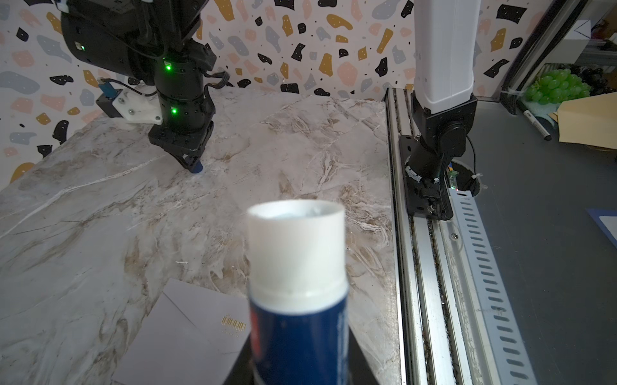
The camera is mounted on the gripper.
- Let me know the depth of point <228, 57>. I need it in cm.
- 63.4 centimeters
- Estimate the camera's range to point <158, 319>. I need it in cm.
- 27.5 centimeters
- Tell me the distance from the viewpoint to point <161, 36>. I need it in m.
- 0.221 meters
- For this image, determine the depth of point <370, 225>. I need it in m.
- 0.355 meters
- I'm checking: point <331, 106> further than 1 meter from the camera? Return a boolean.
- false
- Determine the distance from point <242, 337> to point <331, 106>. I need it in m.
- 0.508 meters
